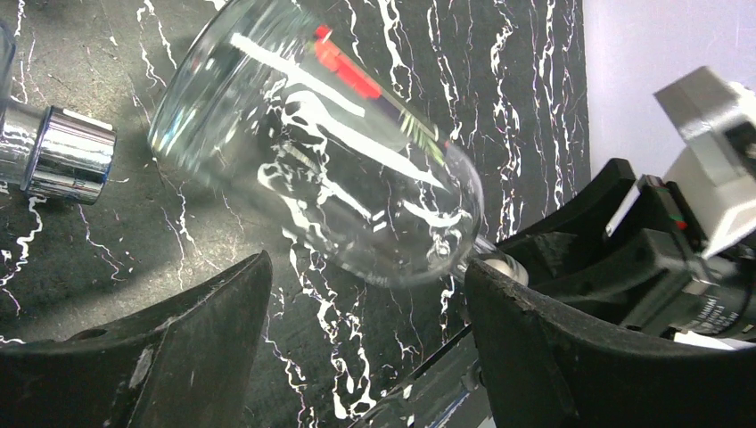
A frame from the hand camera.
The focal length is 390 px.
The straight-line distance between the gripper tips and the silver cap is eleven centimetres.
